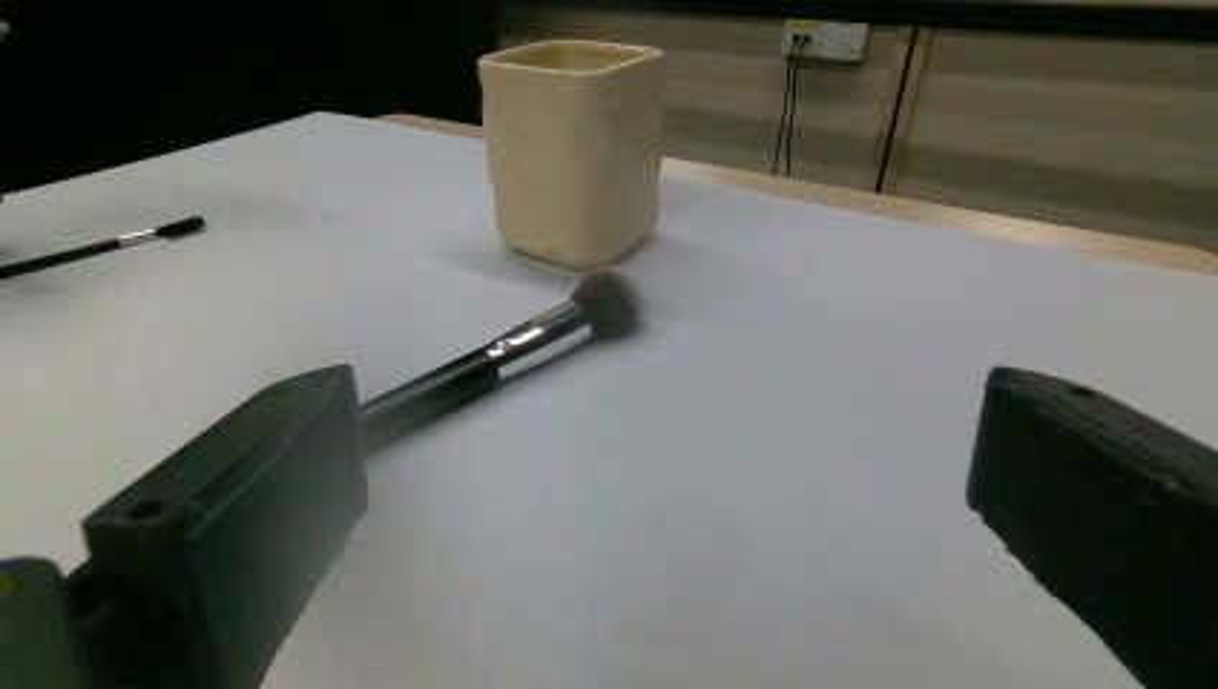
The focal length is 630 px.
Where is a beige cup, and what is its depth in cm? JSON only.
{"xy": [573, 93], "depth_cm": 29.6}
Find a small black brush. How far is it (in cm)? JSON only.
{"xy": [593, 317], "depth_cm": 29.0}
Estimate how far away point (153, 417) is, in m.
0.257
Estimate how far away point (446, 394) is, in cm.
25.0
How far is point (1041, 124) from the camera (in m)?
1.243
